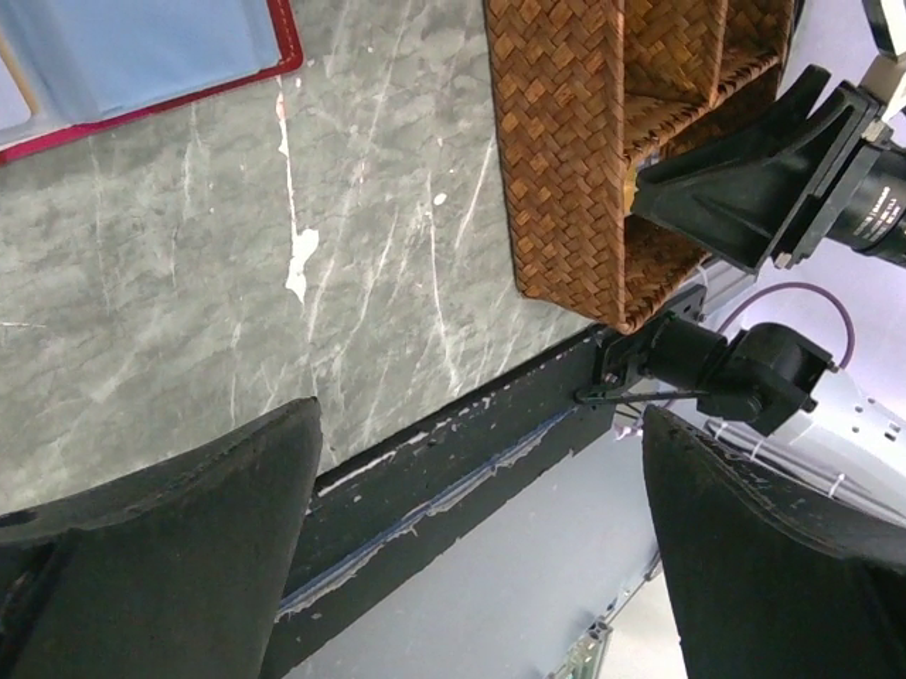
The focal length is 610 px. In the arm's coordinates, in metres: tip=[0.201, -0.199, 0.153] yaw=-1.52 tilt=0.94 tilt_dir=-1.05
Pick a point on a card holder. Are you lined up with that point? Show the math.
Card holder: pixel (65, 67)
Spot straight below the gripper: (192, 266)
Error right in the picture ≈ -0.026 m
Error up in the picture ≈ 0.072 m
Picture right, in the arm's axes = (cos(yaw), sin(yaw)) = (cos(-1.52), sin(-1.52)) = (0.051, -0.999)
Picture up, in the arm's axes = (-sin(yaw), cos(yaw)) = (0.999, 0.051)
Move = error right × picture right + error up × picture up = -0.026 × (0.051, -0.999) + 0.072 × (0.999, 0.051) = (0.071, 0.030) m
New position = tip + move = (0.201, -0.199) + (0.071, 0.030) = (0.272, -0.169) m
Length of the move = √(0.071² + 0.030²) = 0.077 m
Lined up (within 0.02 m)? 0.077 ≥ 0.02, so no
